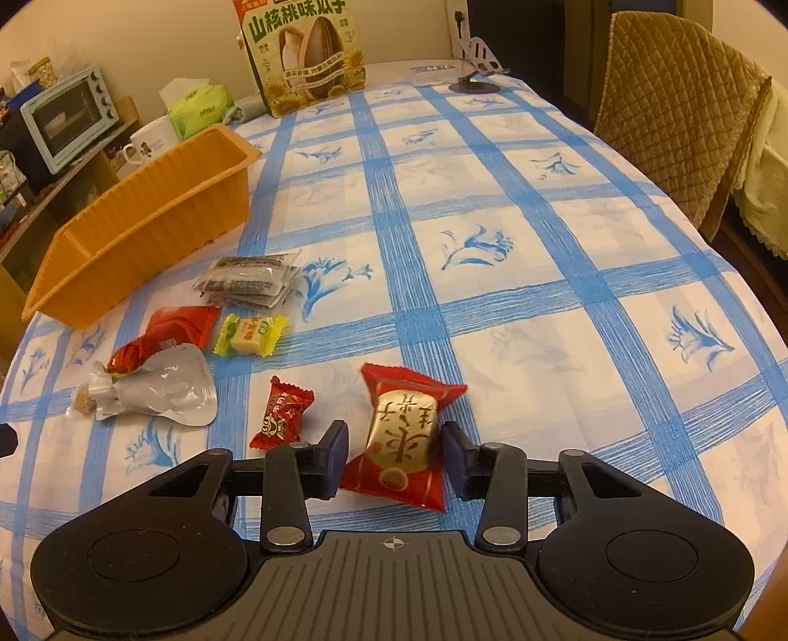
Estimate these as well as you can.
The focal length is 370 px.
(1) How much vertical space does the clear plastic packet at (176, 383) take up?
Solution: 2.8 cm
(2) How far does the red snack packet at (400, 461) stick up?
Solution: 4.5 cm
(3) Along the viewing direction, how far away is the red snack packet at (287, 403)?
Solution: 17.4 cm
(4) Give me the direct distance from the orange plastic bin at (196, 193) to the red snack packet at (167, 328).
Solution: 11.5 cm
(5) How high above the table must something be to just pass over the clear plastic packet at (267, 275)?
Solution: 2.2 cm
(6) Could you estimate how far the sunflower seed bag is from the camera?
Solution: 46.1 cm
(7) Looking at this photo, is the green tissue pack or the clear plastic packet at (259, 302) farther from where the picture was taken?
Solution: The green tissue pack
